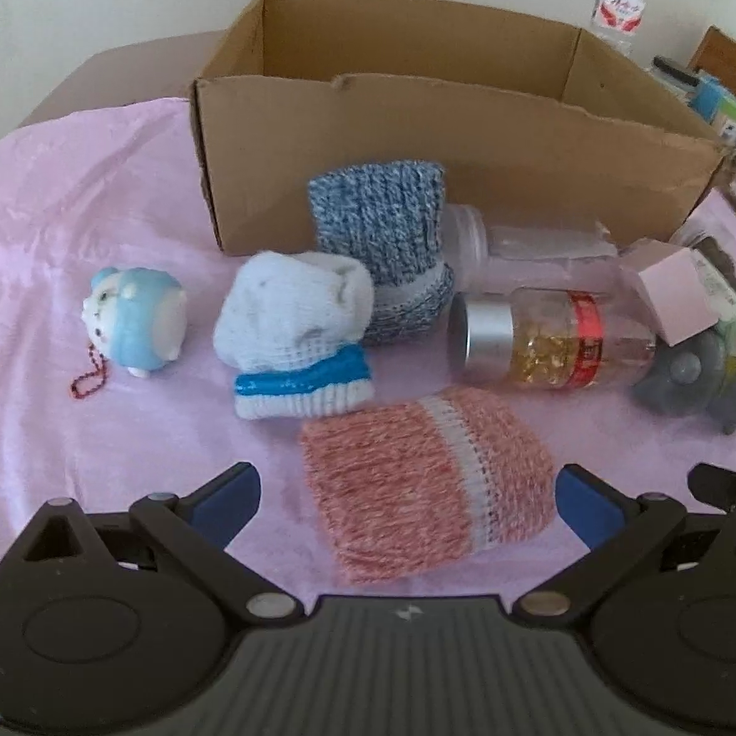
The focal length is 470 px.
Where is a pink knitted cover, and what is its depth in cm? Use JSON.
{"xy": [425, 483], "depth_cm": 14.8}
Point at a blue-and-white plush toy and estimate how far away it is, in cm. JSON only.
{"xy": [133, 311], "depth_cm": 16.4}
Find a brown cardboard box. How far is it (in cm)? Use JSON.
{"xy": [314, 84], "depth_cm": 16.4}
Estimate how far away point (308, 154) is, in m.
0.192
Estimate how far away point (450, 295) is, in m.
0.209
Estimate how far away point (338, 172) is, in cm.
18.2
